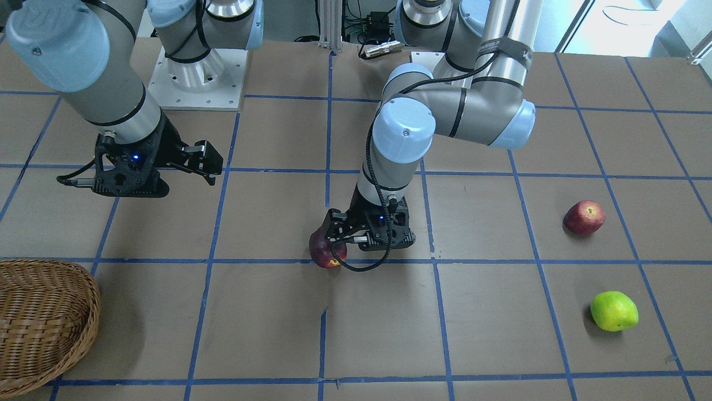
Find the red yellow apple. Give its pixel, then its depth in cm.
(584, 217), 86.8 cm
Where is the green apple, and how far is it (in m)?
(612, 311), 0.758 m
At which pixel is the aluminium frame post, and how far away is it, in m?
(330, 10), 1.088 m
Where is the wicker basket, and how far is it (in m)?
(49, 309), 0.755 m
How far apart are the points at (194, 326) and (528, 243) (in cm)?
74.8
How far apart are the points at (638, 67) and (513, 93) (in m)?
0.981
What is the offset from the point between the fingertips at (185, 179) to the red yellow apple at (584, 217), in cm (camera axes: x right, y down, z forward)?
79.3, 7.1, 22.9
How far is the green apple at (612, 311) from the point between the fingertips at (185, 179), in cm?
83.0
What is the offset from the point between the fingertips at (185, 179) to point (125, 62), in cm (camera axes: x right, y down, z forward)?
4.3, -10.6, -23.8
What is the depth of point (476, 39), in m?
0.942
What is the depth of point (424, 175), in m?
0.981
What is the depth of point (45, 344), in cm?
72.3
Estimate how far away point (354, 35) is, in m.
2.239
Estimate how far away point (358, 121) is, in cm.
105.5
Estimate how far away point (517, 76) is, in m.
0.551
